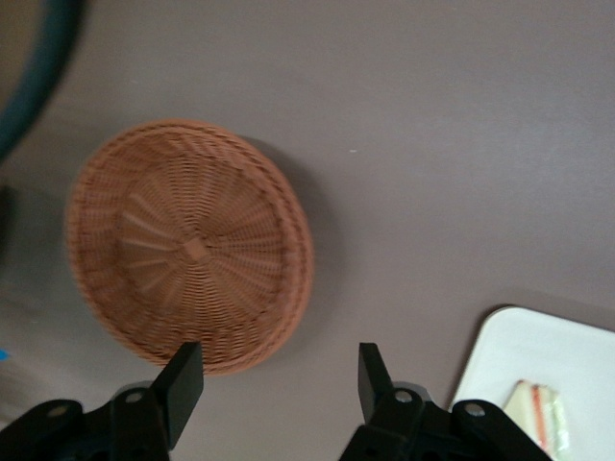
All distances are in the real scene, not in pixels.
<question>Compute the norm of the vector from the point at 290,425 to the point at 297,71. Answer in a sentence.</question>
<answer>The point at 297,71 lies at a distance from the point at 290,425 of about 0.443 m.</answer>
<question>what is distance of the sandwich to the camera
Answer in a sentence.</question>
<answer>Relative to the camera, the sandwich sits at a depth of 0.422 m.</answer>
